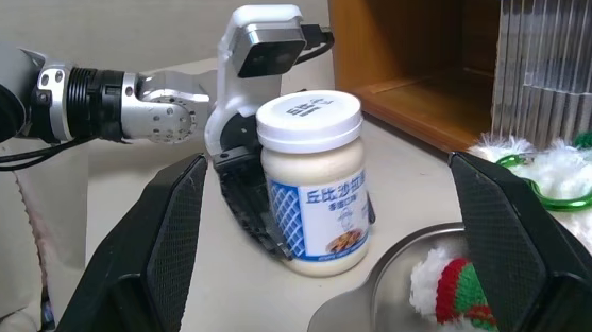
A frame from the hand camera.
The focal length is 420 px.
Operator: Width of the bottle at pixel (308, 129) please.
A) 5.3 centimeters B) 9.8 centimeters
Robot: A)
